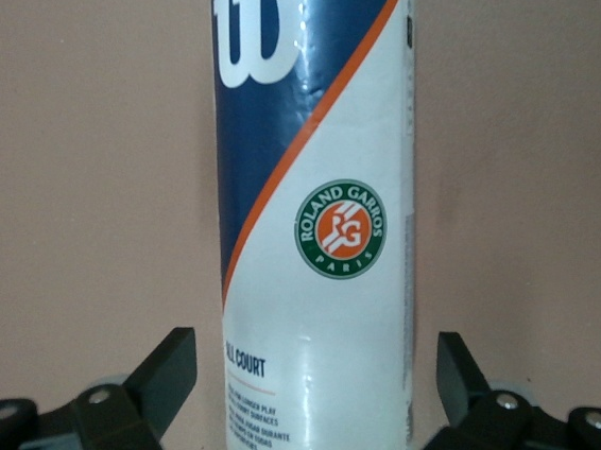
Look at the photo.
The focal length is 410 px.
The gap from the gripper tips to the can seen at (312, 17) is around 12 centimeters.
